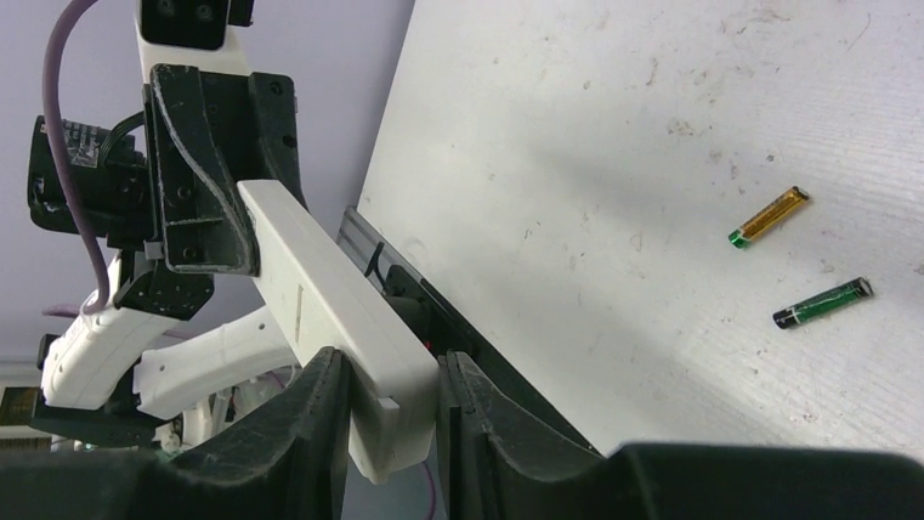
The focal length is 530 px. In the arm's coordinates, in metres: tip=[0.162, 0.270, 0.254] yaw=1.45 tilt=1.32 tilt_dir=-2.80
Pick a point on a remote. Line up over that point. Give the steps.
Remote: at (319, 286)
Spot straight below the gripper: (814, 367)
Error right in the picture ≈ -0.019 m
Error up in the picture ≈ 0.022 m
Picture right, in the arm's axes = (cos(yaw), sin(yaw)) = (cos(1.45), sin(1.45)) = (0.121, 0.993)
Picture up, in the arm's axes = (-sin(yaw), cos(yaw)) = (-0.993, 0.121)
Move = error right * picture right + error up * picture up = -0.019 * (0.121, 0.993) + 0.022 * (-0.993, 0.121) = (-0.024, -0.016) m
Target = tip + move = (0.162, 0.270) + (-0.024, -0.016) = (0.138, 0.254) m
Distance to move = sqrt((-0.024)^2 + (-0.016)^2) = 0.029 m
Already lined up (within 0.02 m)? 0.029 >= 0.02, so no
